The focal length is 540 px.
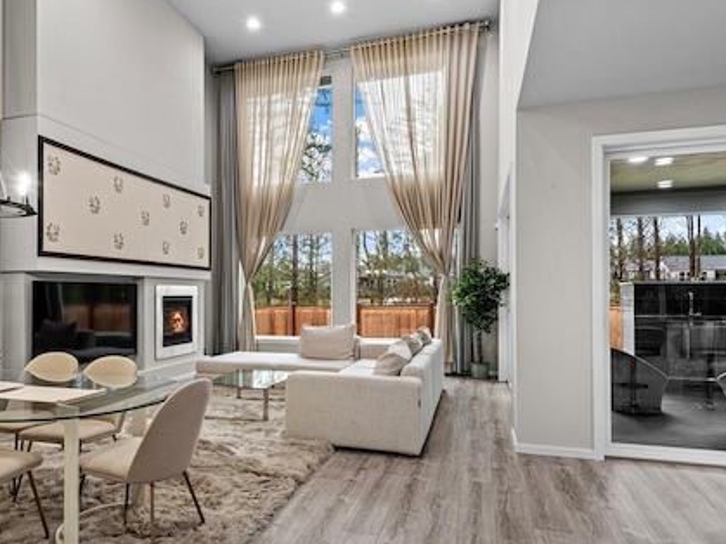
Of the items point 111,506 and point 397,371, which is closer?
point 111,506

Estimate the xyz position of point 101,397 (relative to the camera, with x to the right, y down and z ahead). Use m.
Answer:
(-1.24, 0.59, 2.42)

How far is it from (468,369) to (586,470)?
11.7 feet

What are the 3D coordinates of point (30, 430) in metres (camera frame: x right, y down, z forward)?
(-1.83, 0.87, 2.77)

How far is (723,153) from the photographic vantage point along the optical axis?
148 inches

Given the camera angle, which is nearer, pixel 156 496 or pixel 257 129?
pixel 156 496

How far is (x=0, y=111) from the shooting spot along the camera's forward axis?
4208mm

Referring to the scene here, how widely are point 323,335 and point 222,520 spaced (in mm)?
3950

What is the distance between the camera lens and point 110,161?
4984 mm

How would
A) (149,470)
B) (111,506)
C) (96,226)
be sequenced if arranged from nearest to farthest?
(149,470), (111,506), (96,226)

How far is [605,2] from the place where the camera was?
7.88 feet

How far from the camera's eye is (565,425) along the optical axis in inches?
153

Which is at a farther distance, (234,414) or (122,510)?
(234,414)

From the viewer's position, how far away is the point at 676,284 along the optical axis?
3865 millimetres

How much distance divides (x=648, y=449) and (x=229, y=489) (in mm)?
2826

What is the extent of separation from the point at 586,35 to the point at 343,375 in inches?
101

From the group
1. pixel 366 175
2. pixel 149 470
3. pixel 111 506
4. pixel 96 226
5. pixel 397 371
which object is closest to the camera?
pixel 149 470

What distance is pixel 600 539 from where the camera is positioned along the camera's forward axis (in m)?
2.63

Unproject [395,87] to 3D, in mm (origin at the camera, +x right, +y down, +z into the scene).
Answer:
(415, -2496, 7333)

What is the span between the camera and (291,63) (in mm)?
7655

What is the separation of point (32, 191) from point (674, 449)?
5118 mm

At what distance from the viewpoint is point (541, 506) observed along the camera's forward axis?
2.98m

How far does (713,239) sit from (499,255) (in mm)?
3068
